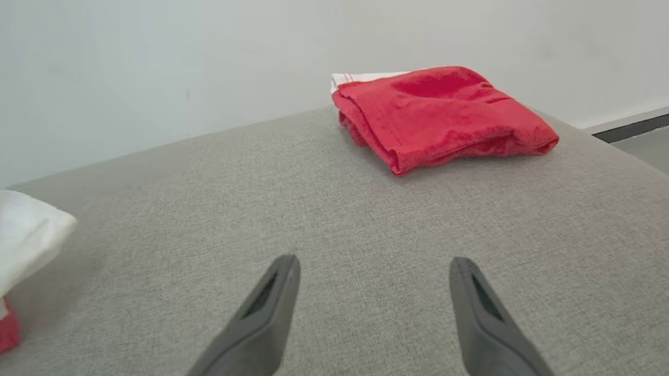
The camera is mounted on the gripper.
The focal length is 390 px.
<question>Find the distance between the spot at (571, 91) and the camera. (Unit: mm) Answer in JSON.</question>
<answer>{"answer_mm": 880}</answer>
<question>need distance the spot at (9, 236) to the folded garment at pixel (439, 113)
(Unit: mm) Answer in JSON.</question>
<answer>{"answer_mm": 284}</answer>
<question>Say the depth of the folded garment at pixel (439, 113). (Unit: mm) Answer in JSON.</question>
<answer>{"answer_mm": 294}</answer>
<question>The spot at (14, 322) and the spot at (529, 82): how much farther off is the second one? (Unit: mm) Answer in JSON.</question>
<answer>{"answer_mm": 613}</answer>
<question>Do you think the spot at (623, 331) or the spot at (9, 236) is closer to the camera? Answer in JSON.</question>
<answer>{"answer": "spot at (623, 331)"}</answer>
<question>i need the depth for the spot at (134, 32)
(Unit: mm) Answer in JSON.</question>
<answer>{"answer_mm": 651}</answer>
